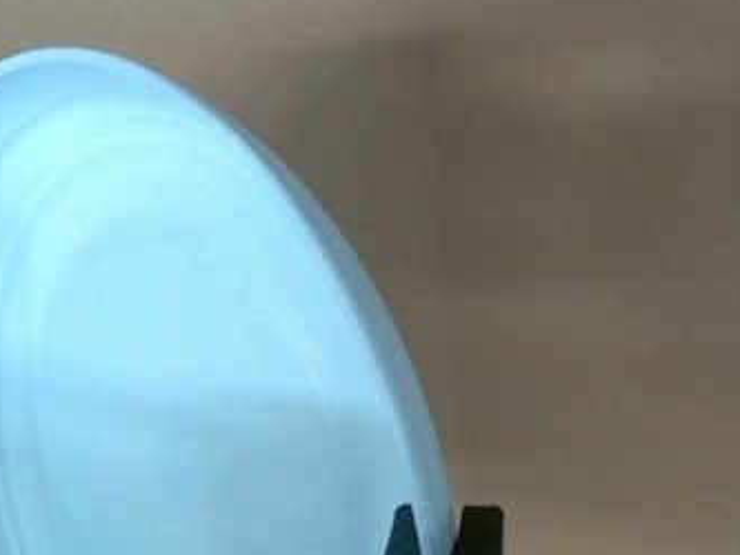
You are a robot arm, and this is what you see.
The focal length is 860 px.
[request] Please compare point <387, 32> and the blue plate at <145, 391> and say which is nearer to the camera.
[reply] the blue plate at <145, 391>
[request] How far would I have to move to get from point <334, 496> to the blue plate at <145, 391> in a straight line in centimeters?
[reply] about 5.3 cm
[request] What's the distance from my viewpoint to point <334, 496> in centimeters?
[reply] about 17.4 cm
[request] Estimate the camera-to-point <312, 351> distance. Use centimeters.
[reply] about 16.7 cm
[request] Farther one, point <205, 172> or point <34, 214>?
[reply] point <34, 214>
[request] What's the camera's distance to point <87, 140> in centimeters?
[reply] about 18.2 cm
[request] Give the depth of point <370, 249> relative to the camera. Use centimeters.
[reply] about 43.0 cm
